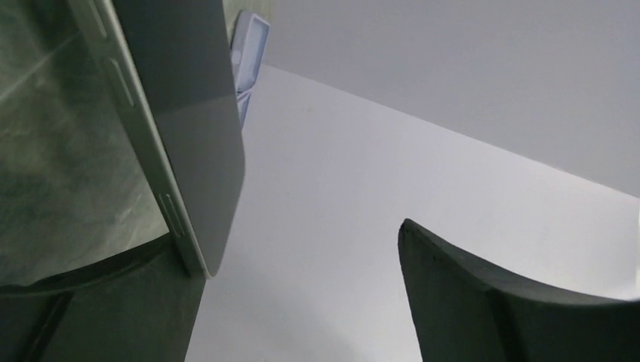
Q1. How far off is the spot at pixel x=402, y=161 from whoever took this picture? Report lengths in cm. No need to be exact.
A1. Roughly 60 cm from the viewpoint.

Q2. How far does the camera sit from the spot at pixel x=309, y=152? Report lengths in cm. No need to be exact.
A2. 56 cm from the camera.

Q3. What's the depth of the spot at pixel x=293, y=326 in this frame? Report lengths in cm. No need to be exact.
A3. I'd estimate 47 cm.

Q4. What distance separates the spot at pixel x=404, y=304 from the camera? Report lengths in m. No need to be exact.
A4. Somewhere near 0.53 m.

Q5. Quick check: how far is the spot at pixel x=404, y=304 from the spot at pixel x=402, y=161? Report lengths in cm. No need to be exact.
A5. It's about 25 cm.

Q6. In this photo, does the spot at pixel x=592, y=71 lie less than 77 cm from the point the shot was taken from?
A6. yep

